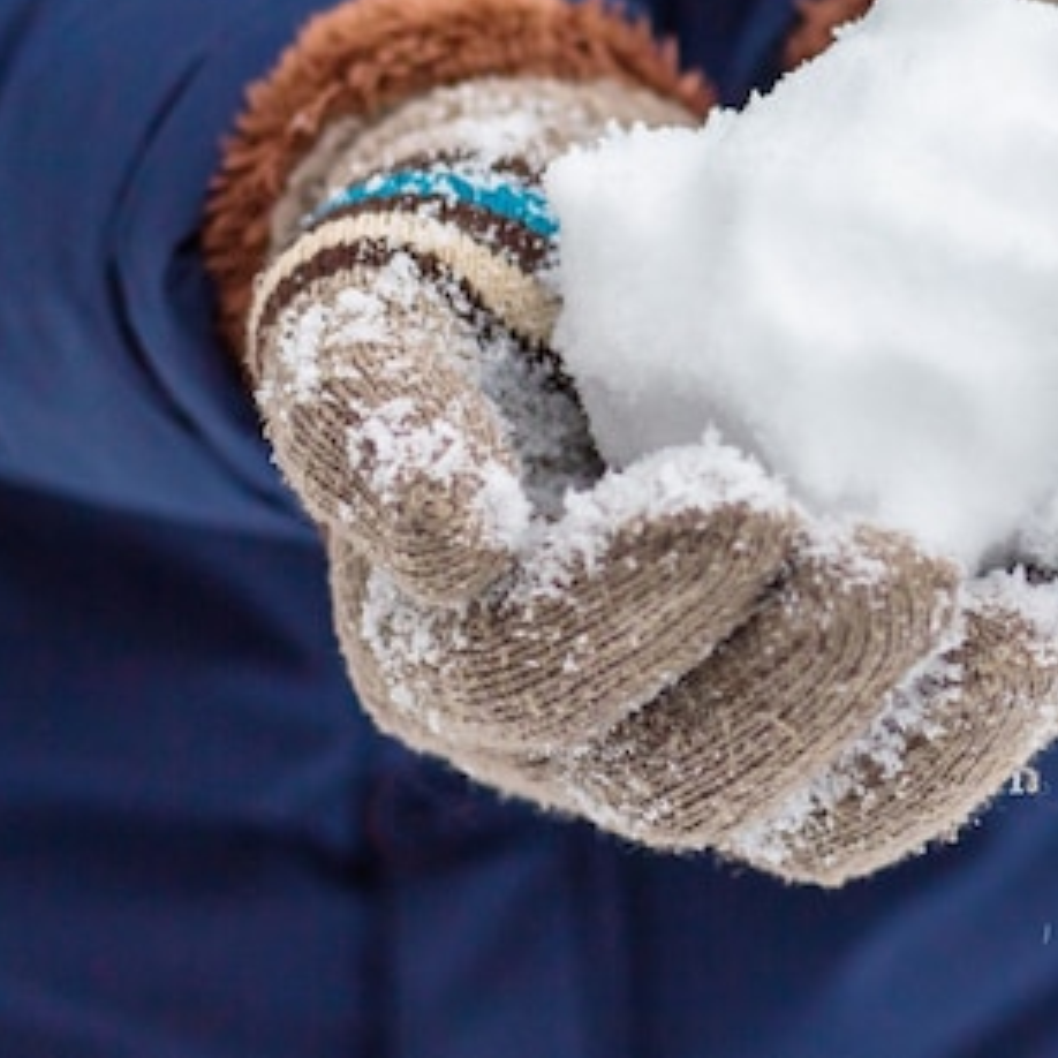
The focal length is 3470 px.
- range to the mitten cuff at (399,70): 70 cm.
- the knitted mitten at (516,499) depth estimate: 59 cm.
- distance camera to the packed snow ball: 65 cm.
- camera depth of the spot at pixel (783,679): 59 cm.
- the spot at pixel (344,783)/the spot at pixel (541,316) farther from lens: The spot at pixel (344,783).
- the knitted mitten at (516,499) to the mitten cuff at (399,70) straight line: 15 cm.
